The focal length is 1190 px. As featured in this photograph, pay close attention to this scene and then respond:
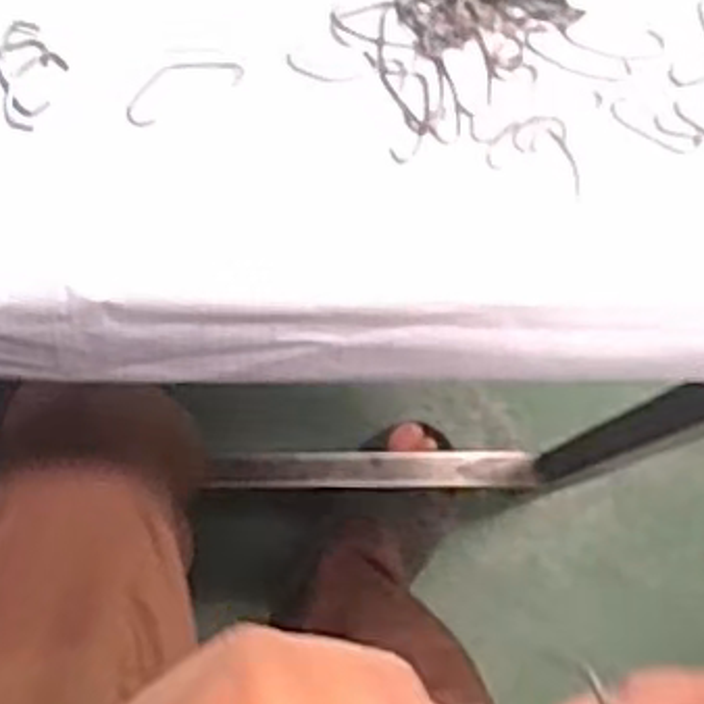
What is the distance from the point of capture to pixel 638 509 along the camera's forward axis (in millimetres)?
1186

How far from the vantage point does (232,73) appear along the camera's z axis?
1.400 ft

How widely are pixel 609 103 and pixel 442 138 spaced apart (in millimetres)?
63

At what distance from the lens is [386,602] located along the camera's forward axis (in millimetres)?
967

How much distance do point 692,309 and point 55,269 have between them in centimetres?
22.0

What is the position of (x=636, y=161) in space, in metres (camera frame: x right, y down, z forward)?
(0.100, -0.069, 0.441)

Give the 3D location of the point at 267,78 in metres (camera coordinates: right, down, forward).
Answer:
(-0.031, -0.100, 0.429)

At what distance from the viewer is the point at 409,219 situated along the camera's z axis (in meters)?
0.426

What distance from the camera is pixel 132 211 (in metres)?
0.414

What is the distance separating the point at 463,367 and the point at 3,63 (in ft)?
0.657

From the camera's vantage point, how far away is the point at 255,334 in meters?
0.423

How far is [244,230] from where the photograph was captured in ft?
1.372

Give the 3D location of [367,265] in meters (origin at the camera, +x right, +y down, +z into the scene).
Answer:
(0.005, -0.031, 0.422)

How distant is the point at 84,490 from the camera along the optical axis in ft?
1.784

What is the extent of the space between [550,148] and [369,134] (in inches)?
2.56

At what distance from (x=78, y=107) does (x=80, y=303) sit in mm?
73

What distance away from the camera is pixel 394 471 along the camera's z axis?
1061 millimetres
